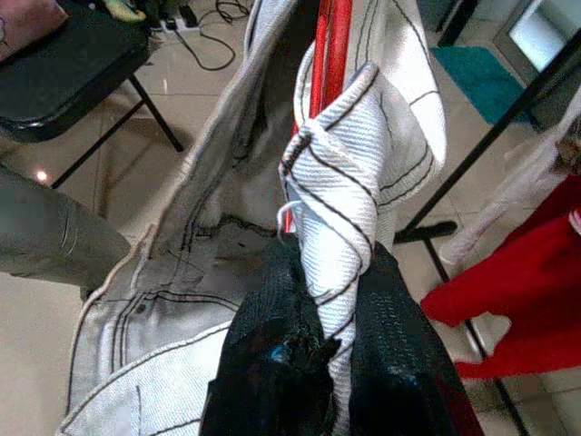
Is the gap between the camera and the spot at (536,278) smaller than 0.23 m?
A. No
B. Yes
A
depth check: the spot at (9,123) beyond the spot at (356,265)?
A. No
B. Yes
B
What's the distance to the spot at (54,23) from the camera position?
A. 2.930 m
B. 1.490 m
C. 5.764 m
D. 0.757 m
D
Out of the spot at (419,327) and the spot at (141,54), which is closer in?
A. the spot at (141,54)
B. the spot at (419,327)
B
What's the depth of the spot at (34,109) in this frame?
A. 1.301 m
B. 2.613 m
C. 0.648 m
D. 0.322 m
C
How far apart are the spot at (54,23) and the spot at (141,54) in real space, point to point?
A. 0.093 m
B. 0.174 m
B
